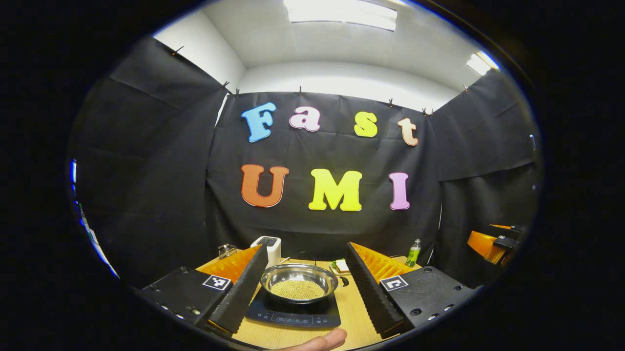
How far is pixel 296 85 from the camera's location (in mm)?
1483

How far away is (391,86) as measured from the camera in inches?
52.66

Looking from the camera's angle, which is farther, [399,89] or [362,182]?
[399,89]

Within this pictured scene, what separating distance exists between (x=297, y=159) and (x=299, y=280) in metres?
0.803

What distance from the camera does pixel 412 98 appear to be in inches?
48.92

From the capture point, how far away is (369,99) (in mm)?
1139

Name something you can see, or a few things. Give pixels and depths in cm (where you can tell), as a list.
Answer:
- green bottle (413, 252): 59.0 cm
- steel pot (298, 283): 46.9 cm
- thin dark handle (315, 263)
- white appliance (269, 246)
- small glass holder (227, 251)
- black induction cooktop (293, 316)

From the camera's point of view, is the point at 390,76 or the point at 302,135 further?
the point at 390,76

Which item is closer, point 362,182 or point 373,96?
point 362,182

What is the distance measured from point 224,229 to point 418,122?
1.864 metres

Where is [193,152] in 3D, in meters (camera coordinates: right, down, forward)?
(-0.750, -0.181, 0.781)

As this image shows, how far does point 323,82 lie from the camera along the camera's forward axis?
1461 mm

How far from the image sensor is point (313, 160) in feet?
3.365

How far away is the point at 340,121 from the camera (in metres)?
1.079

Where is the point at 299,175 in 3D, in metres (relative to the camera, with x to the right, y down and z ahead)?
(-0.076, -0.018, 1.002)

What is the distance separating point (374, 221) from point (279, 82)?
1923mm

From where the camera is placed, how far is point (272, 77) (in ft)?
5.101

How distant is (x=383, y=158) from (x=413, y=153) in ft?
0.949
